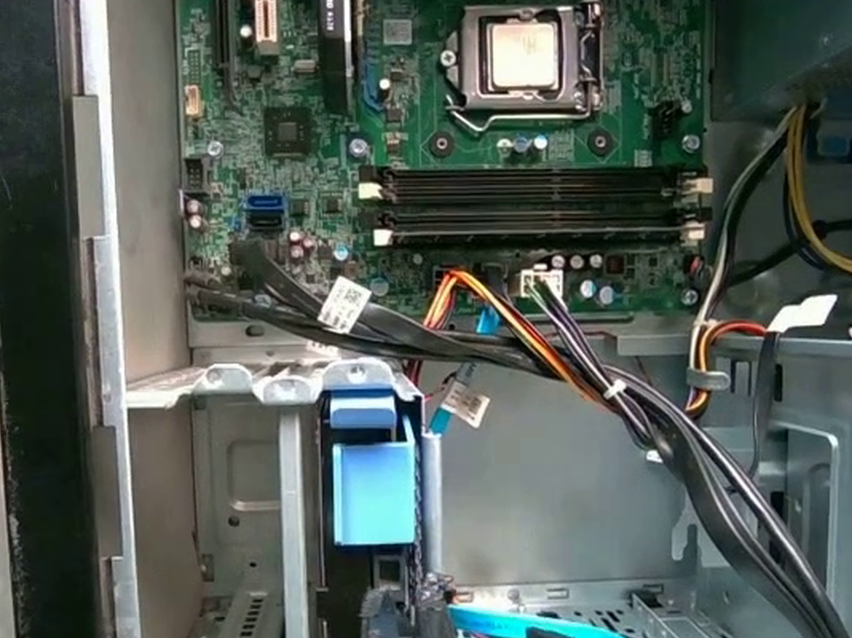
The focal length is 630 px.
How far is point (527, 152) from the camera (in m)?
0.29
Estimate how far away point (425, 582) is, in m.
0.17
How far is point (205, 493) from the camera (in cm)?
31.5
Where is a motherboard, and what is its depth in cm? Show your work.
Position in the image: (401, 131)
Opposite edges: (184, 149), (702, 149)
Span in the image = 702 − 184 = 518 px
Real span ≈ 24.3 cm
Depth = focal length × real span / span in the image = 630 × 24.3 / 518 = 29.6 cm
